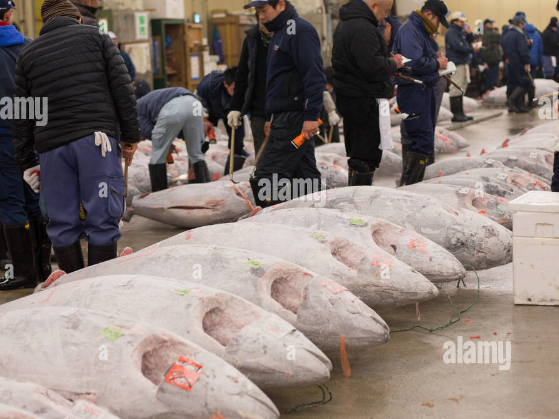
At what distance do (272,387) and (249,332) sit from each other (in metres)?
0.23

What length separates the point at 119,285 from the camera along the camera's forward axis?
3719 mm

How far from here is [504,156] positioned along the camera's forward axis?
866 cm

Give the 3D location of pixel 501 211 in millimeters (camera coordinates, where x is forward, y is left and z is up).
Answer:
(6143, -1557, -13)

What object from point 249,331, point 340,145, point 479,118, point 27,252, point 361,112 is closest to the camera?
point 249,331

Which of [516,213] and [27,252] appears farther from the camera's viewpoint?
[27,252]

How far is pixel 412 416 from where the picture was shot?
3415 millimetres

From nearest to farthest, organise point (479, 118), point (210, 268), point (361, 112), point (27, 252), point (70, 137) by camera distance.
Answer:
point (210, 268) < point (70, 137) < point (27, 252) < point (361, 112) < point (479, 118)

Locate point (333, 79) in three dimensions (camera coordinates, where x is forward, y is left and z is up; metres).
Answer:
(7.16, -0.44, 1.06)

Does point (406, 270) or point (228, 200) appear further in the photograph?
point (228, 200)

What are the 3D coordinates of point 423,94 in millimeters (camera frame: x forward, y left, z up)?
(7808, -1287, 1027)

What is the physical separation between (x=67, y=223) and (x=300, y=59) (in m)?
2.13

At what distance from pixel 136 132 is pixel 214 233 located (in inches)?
33.1

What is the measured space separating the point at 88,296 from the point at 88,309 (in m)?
0.35

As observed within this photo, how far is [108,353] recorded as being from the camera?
3.09 meters

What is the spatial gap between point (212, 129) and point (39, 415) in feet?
23.1

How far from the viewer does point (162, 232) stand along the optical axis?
7736 mm

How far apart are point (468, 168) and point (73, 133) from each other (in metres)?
4.37

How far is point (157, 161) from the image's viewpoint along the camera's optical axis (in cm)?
828

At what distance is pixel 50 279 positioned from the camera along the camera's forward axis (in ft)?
14.4

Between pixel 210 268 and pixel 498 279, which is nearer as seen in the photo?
pixel 210 268

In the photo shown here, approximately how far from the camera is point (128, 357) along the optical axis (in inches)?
121

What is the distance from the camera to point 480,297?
518 cm
